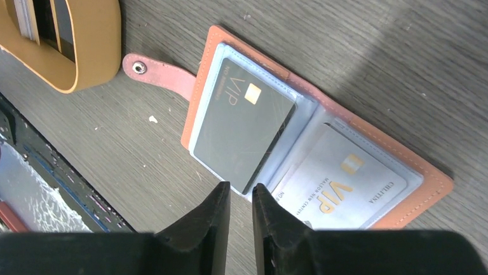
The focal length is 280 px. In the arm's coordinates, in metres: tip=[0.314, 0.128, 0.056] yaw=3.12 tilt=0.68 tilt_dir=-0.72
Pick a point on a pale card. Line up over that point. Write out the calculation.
Pale card: pixel (344, 186)
Spot straight below the gripper: (271, 160)
Gap right in the picture ≈ 0.047 m
Gap up in the picture ≈ -0.005 m
Picture right, in the arm's axes = (cos(yaw), sin(yaw)) = (cos(3.12), sin(3.12)) = (-1.000, 0.022)
Picture up, in the arm's axes = (-sin(yaw), cos(yaw)) = (-0.022, -1.000)
Move = gap right × picture right + gap up × picture up = 0.047 × (-1.000, 0.022) + (-0.005) × (-0.022, -1.000) = (-0.047, 0.006) m
New position = tip + move = (0.314, 0.128) + (-0.047, 0.006) = (0.267, 0.134) m
Length of the move = √((-0.047)² + 0.006²) = 0.047 m
Already lined up (within 0.02 m)? 0.047 ≥ 0.02, so no
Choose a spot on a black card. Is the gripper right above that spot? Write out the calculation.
Black card: pixel (243, 132)
Spot straight below the gripper: (271, 160)
Gap right in the picture ≈ -0.022 m
Gap up in the picture ≈ 0.015 m
Picture right, in the arm's axes = (cos(yaw), sin(yaw)) = (cos(3.12), sin(3.12)) = (-1.000, 0.022)
Picture up, in the arm's axes = (-sin(yaw), cos(yaw)) = (-0.022, -1.000)
Move = gap right × picture right + gap up × picture up = -0.022 × (-1.000, 0.022) + 0.015 × (-0.022, -1.000) = (0.022, -0.015) m
New position = tip + move = (0.314, 0.128) + (0.022, -0.015) = (0.336, 0.113) m
Length of the move = √(0.022² + (-0.015)²) = 0.027 m
Lined up (within 0.02 m)? 0.027 ≥ 0.02, so no
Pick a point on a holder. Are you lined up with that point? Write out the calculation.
Holder: pixel (424, 183)
Spot straight below the gripper: (271, 160)
Gap right in the picture ≈ 0.084 m
Gap up in the picture ≈ 0.008 m, after correcting for the viewing angle (in raw pixels, the point is below the landing spot)
Picture right, in the arm's axes = (cos(yaw), sin(yaw)) = (cos(3.12), sin(3.12)) = (-1.000, 0.022)
Picture up, in the arm's axes = (-sin(yaw), cos(yaw)) = (-0.022, -1.000)
Move = gap right × picture right + gap up × picture up = 0.084 × (-1.000, 0.022) + 0.008 × (-0.022, -1.000) = (-0.084, -0.006) m
New position = tip + move = (0.314, 0.128) + (-0.084, -0.006) = (0.230, 0.122) m
Length of the move = √((-0.084)² + (-0.006)²) = 0.084 m
Lined up (within 0.02 m)? 0.084 ≥ 0.02, so no
